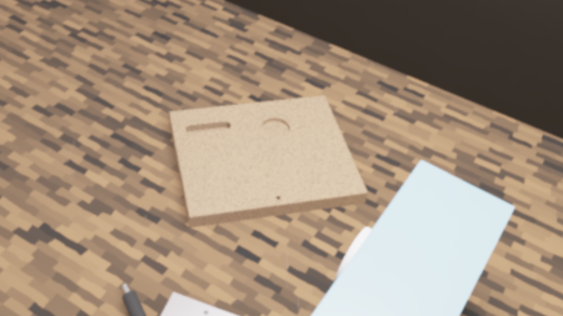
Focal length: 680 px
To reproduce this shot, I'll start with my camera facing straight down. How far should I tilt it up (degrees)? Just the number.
43
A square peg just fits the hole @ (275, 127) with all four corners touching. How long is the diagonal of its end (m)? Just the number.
0.03
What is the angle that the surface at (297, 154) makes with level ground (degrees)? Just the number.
0
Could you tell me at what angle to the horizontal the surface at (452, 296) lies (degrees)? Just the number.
0
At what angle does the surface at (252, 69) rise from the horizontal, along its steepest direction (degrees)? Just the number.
0
